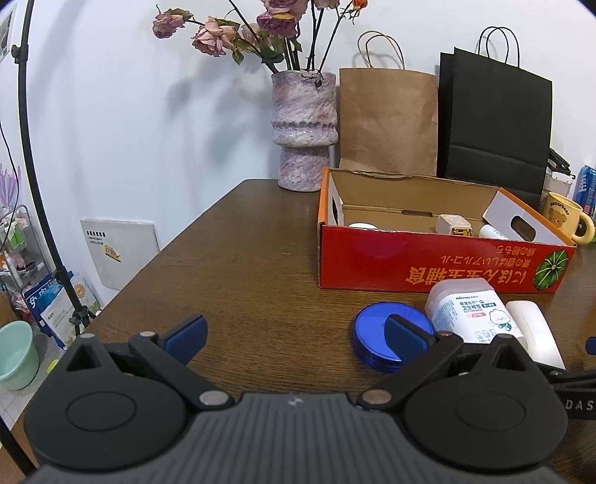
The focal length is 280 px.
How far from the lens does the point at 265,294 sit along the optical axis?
0.898ft

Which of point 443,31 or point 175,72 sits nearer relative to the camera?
point 443,31

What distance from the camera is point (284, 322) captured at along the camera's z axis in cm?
23.9

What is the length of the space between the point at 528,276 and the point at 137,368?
0.362 metres

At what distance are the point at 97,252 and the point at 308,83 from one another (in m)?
1.032

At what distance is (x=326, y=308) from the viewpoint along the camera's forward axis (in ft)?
0.837

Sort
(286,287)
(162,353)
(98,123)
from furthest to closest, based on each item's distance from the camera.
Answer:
1. (98,123)
2. (286,287)
3. (162,353)

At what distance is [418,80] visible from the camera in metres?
0.443

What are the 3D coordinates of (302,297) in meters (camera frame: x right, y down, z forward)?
(0.006, 0.048, 0.270)

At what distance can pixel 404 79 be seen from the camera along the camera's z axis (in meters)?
0.449

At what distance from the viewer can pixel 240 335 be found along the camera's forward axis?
0.740 ft

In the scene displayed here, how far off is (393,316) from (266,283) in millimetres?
180

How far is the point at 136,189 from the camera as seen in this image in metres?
0.766

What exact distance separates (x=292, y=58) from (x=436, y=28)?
34.6cm

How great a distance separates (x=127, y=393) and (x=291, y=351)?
168mm

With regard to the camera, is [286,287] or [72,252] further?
[72,252]

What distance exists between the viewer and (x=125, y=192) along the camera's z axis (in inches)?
30.73

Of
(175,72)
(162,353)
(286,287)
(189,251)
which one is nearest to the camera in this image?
(162,353)

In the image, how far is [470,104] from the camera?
1.310 ft

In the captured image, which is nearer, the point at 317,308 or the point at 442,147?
the point at 317,308

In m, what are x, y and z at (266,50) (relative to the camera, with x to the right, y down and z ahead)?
(-0.055, -0.371, 0.423)

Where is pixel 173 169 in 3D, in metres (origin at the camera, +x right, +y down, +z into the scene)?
(-0.346, -0.224, 0.711)

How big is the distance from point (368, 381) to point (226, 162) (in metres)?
0.630
